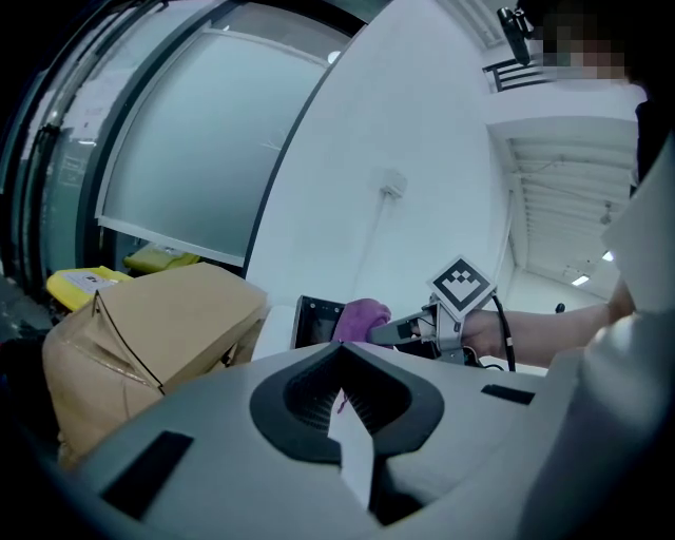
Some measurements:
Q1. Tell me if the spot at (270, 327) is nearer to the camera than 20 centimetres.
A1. no

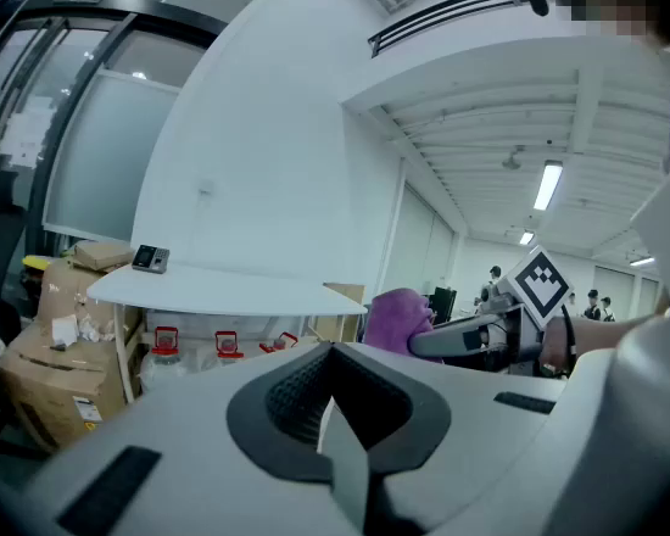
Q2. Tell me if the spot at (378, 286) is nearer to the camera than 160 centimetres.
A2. no

